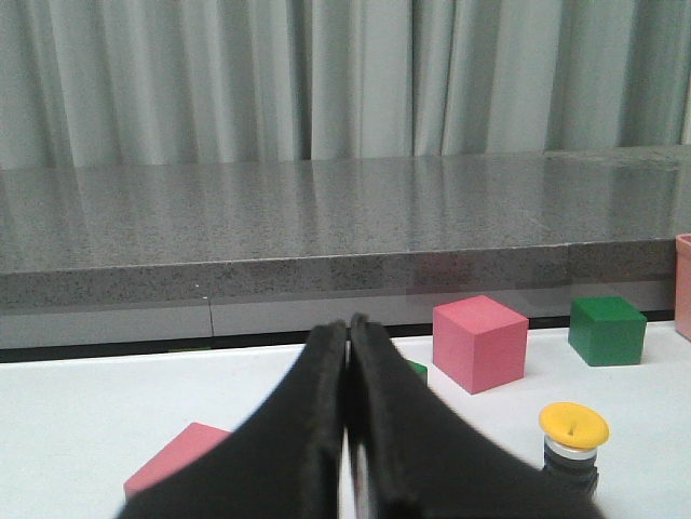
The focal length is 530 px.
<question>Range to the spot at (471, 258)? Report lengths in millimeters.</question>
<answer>537</answer>
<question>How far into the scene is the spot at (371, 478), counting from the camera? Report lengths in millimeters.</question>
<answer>74</answer>
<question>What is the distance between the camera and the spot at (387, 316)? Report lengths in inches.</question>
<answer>21.9</answer>
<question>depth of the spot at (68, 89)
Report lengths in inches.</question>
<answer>37.8</answer>
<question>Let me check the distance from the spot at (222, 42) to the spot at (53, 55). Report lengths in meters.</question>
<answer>0.309</answer>
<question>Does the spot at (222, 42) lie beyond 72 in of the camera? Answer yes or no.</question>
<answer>no</answer>
